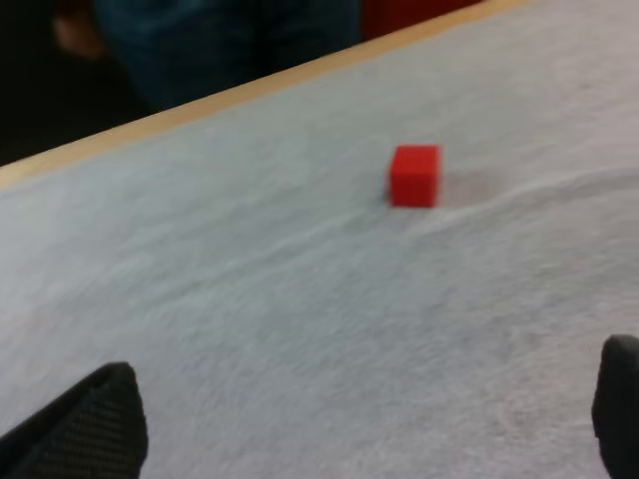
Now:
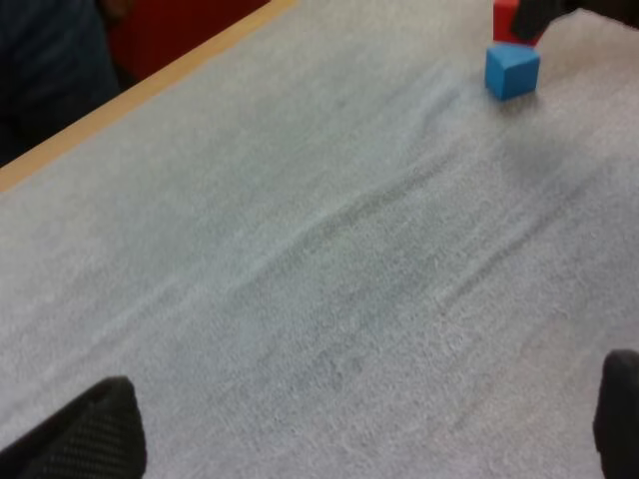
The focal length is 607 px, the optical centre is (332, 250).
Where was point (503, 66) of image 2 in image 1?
out of view
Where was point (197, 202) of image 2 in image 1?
hidden
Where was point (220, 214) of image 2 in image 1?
hidden
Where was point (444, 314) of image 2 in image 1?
out of view
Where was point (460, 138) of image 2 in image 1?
out of view
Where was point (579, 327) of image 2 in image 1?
out of view
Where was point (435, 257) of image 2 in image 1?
out of view
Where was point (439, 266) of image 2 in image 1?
out of view
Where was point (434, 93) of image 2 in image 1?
out of view
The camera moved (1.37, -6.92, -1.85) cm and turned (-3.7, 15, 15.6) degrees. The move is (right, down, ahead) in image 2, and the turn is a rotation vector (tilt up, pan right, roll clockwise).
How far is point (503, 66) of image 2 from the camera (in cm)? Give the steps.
Same point in image 1: out of view, so can't triangulate
Depth by eye: about 57.2 cm
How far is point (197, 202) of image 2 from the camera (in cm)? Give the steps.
Same point in image 1: hidden, so can't triangulate
Depth by eye: about 58.2 cm
